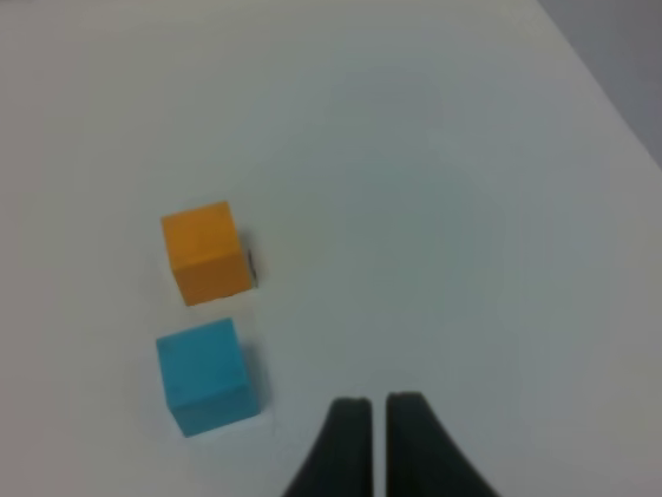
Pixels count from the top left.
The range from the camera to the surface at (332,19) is 60.2 cm.
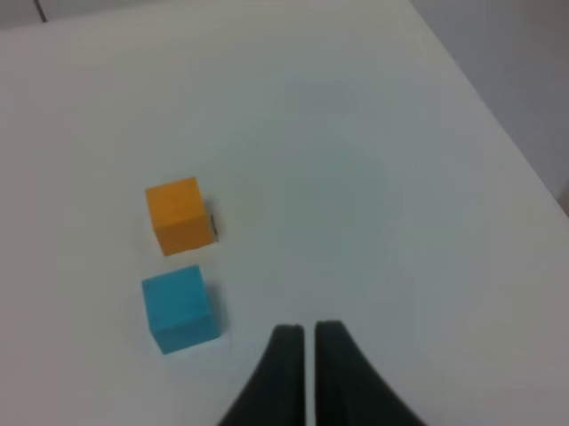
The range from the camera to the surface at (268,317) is 39.1 cm.
